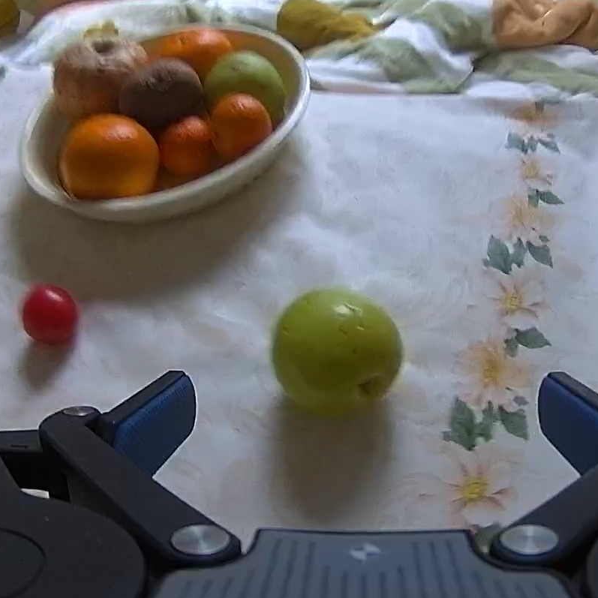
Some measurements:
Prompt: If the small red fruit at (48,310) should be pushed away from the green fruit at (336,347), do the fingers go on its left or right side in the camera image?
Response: Right.

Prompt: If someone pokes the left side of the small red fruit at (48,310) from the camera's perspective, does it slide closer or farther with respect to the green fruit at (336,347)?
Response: Closer.

